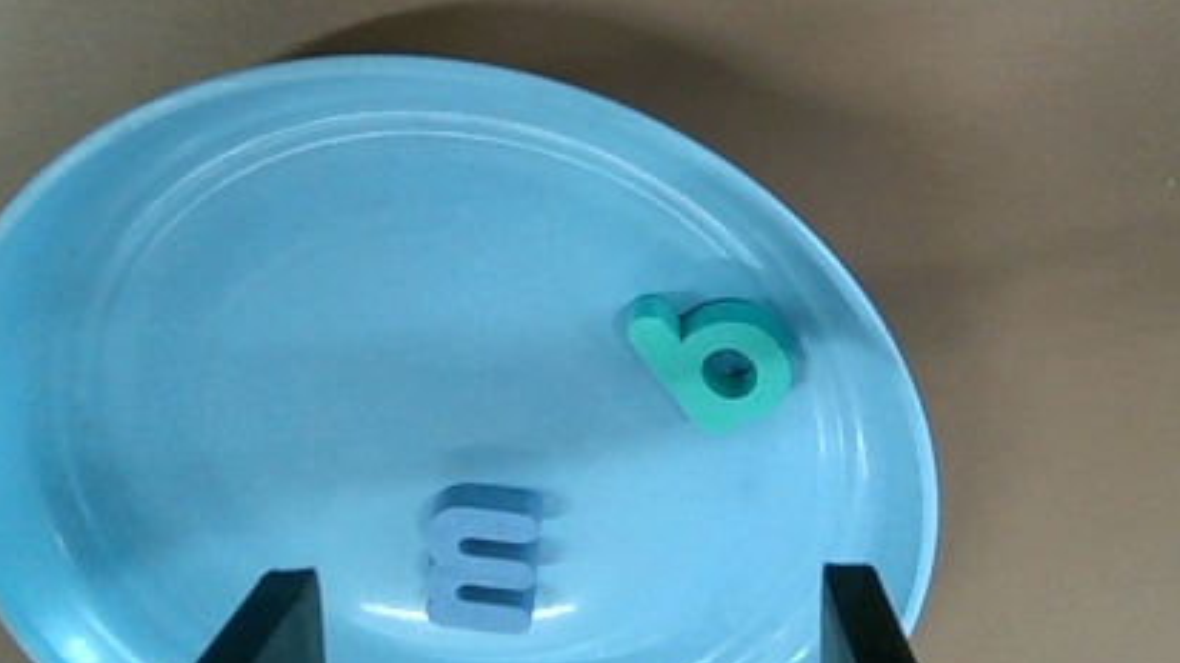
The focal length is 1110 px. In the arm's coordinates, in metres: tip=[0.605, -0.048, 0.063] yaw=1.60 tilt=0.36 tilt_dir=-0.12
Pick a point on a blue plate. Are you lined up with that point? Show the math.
Blue plate: pixel (235, 321)
Where the gripper would land: (608, 362)
Offset right in the image ≈ -0.074 m
Offset up in the image ≈ 0.009 m
Image right, in the arm's axes = (cos(yaw), sin(yaw)) = (cos(1.60), sin(1.60)) = (-0.029, 1.000)
Image up, in the arm's axes = (-sin(yaw), cos(yaw)) = (-1.000, -0.029)
Move = offset right × image right + offset up × image up = -0.074 × (-0.029, 1.000) + 0.009 × (-1.000, -0.029) = (-0.007, -0.074) m
New position = tip + move = (0.605, -0.048) + (-0.007, -0.074) = (0.598, -0.122) m
Length of the move = √((-0.007)² + (-0.074)²) = 0.074 m
Lined up (within 0.02 m)? 0.074 ≥ 0.02, so no
